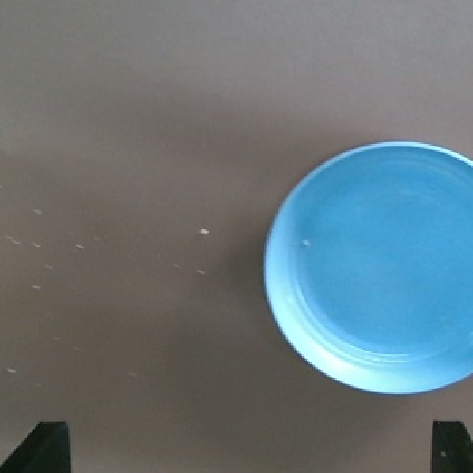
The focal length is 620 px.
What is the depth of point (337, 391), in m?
0.511
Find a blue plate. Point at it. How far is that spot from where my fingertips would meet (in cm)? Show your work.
Where the fingertips would meet: at (253, 435), depth ≈ 16.4 cm
Blue plate: at (401, 263), depth ≈ 47.4 cm
Ahead = object depth - fingertip depth = 47.4 - 16.4 = 31.0 cm
Right of the fingertips ≈ 9.5 cm
Down from the fingertips ≈ -1.6 cm
Total distance = √(ahead² + right² + down²) = √(31.0² + 9.5² + (-1.6)²) = 32.5 cm
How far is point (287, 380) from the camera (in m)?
0.512
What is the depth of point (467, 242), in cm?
46.4
